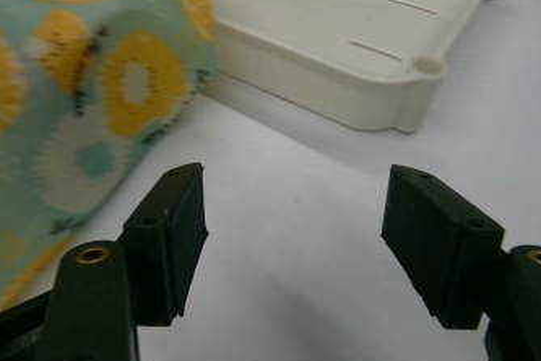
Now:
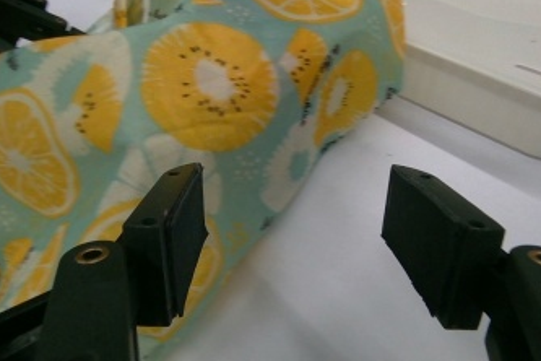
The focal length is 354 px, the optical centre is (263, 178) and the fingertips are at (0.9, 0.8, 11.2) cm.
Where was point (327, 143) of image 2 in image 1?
[150, 133]
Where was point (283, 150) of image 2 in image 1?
[56, 146]
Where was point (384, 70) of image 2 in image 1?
[185, 52]
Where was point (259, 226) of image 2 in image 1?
[48, 231]
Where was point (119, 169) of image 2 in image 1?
out of view
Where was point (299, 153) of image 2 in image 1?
[89, 147]
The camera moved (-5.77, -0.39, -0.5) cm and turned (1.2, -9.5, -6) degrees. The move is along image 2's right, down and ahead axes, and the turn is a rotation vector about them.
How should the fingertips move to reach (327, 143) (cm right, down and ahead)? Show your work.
Same point in image 1: (150, 133)
Lens distortion: small
Corrected for the turn = (150, 133) rotated by (-1.2, 9.5, 6) degrees = (217, 134)
Shift in x = 217 - 327 = -110 px
Pixels from centre = 217 - 263 = -46 px
Depth = (focal length · move right - pixels from centre · move ahead) / shift = (354 · (-5.77) - (-46) · (-0.5)) / (-110) = (-2042.58 - 23) / (-110) = -2065.58 / (-110) = 18.8 cm
Right of the camera = (x - centre x) · depth / focal length = (327 - 263) · 18.8 / 354 = 3.4 cm
Down from the camera = (y - centre y) · depth / focal length = (143 - 178) · 18.8 / 354 = -1.9 cm
Offset = (right, down, depth) - fingertips = (3.4, -1.9, 18.8) - (0.9, 0.8, 11.2) = (2.5, -2.7, 7.6) cm
Is that point where the fingertips would close? no
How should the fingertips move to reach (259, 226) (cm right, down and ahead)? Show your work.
Same point in image 1: (48, 231)
Lens distortion: small
Corrected for the turn = (48, 231) rotated by (-1.2, 9.5, 6) degrees = (117, 216)
Shift in x = 117 - 259 = -142 px
Pixels from centre = 117 - 263 = -146 px
Depth = (focal length · move right - pixels from centre · move ahead) / shift = (354 · (-5.77) - (-146) · (-0.5)) / (-142) = (-2042.58 - 73) / (-142) = -2115.58 / (-142) = 14.9 cm
Right of the camera = (x - centre x) · depth / focal length = (259 - 263) · 14.9 / 354 = -0.2 cm
Down from the camera = (y - centre y) · depth / focal length = (226 - 178) · 14.9 / 354 = 2.0 cm
Offset = (right, down, depth) - fingertips = (-0.2, 2.0, 14.9) - (0.9, 0.8, 11.2) = (-1.1, 1.2, 3.7) cm
Is that point where the fingertips would close? no
